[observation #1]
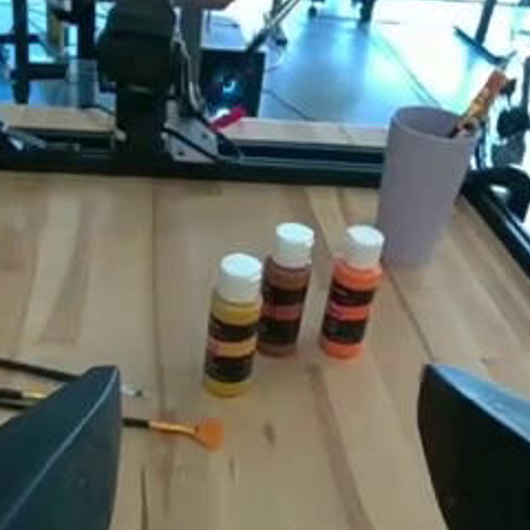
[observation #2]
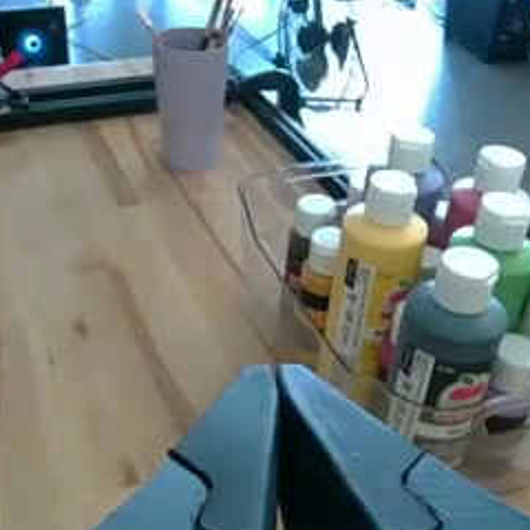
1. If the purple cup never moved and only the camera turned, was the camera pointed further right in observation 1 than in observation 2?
no
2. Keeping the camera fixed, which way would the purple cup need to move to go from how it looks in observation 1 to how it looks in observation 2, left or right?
left
